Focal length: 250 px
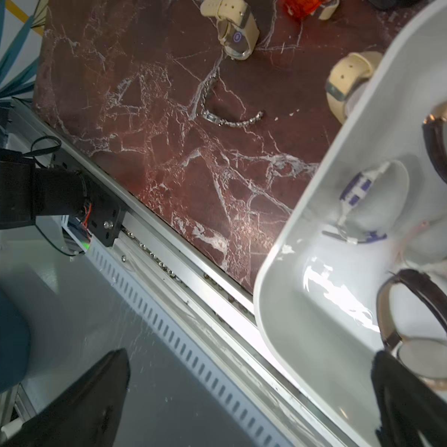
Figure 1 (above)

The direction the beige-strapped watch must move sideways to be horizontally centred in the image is left.
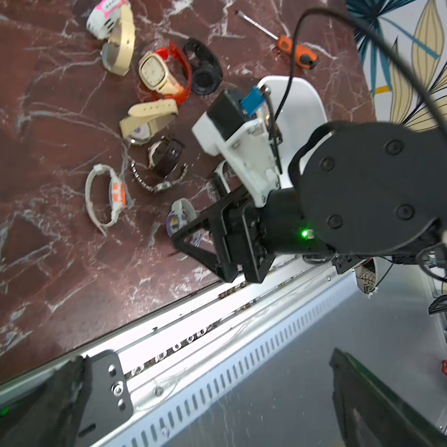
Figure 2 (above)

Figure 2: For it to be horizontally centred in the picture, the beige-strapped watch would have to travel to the right.
